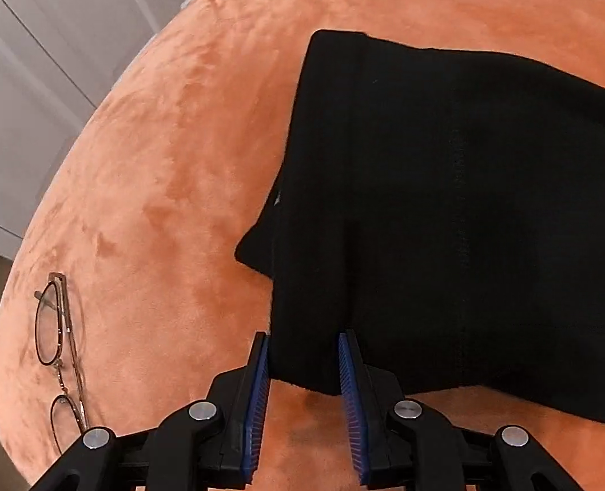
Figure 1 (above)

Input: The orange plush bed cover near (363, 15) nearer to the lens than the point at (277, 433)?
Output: No.
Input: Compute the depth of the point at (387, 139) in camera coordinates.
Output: It's roughly 6.7 in from the lens.
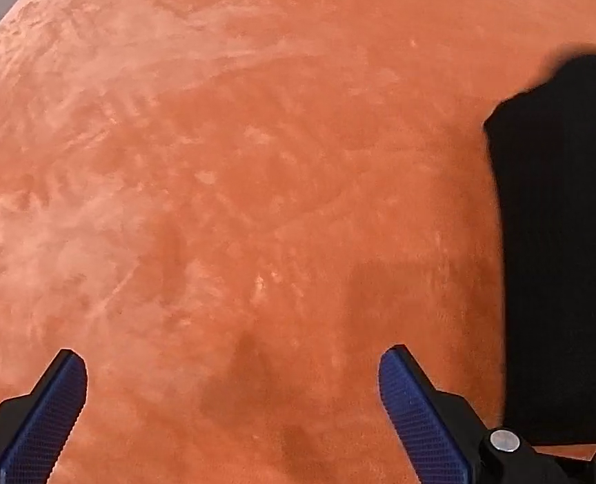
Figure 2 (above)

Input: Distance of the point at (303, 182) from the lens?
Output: I'd estimate 11.5 in.
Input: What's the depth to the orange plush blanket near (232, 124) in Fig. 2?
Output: The orange plush blanket near (232, 124) in Fig. 2 sits about 12.6 in away.
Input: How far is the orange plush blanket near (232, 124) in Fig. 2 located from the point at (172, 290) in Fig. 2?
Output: Around 5.6 in.
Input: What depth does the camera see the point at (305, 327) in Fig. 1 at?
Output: 5.2 in.
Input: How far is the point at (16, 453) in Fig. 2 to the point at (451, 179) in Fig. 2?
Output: approx 11.6 in
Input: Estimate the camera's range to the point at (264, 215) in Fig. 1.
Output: 7.2 in, roughly.
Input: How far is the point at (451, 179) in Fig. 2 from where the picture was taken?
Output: It's roughly 11.4 in from the lens.
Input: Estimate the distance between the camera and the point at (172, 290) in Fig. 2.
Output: Maybe 10.0 in.
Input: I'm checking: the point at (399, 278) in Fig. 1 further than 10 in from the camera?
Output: No.
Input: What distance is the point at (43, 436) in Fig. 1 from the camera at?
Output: I'd say 6.3 in.
